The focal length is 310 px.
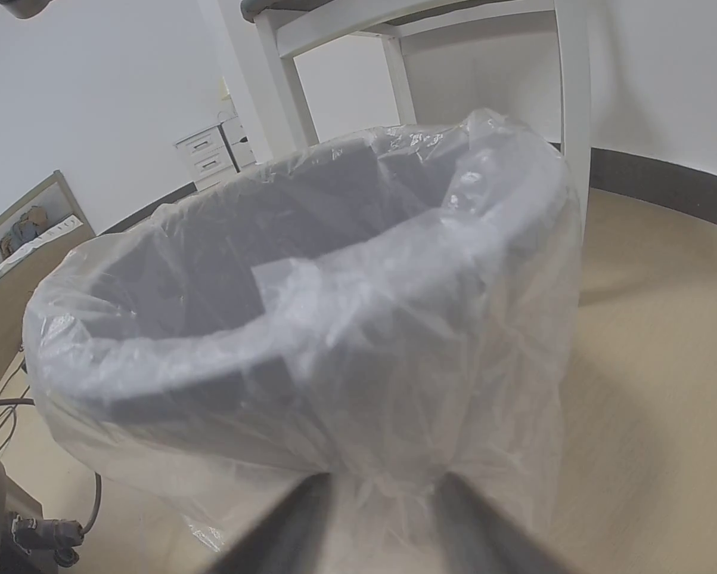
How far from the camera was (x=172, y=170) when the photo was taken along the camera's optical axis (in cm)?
238.5

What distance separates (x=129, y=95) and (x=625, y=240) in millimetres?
3192

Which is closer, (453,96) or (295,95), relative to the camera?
(295,95)

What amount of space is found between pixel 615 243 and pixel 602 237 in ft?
0.090

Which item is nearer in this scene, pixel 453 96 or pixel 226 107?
pixel 453 96

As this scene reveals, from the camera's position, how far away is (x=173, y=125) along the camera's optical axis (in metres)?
2.245

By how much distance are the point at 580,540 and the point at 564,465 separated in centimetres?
6.4

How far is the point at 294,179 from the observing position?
277mm

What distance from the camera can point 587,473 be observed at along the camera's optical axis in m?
0.184

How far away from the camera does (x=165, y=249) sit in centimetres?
23.4

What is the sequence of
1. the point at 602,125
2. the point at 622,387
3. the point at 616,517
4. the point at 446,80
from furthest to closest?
the point at 446,80, the point at 602,125, the point at 622,387, the point at 616,517

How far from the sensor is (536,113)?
0.633 m

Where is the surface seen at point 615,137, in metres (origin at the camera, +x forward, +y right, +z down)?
(0.497, 0.536, -0.331)

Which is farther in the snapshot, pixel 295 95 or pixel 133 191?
pixel 133 191

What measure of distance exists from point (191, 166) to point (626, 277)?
111.66 inches

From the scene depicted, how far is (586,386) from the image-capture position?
0.814ft

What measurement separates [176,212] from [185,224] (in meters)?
0.012

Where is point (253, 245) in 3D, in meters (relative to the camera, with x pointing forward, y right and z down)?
(0.286, -0.099, -0.040)

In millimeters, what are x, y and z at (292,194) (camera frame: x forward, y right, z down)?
(283, -62, -86)

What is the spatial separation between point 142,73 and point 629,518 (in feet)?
10.860

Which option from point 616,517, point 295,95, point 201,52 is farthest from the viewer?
point 201,52

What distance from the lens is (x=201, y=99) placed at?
226.2cm

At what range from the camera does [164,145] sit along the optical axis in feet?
7.468
